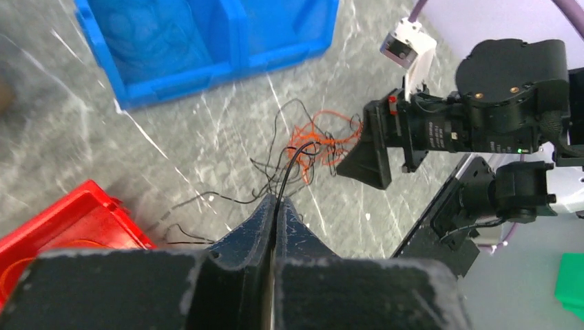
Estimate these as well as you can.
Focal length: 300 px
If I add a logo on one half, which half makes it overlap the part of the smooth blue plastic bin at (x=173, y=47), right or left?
left
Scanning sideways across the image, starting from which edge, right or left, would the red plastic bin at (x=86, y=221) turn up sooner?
left
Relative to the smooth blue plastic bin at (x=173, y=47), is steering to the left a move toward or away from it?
toward
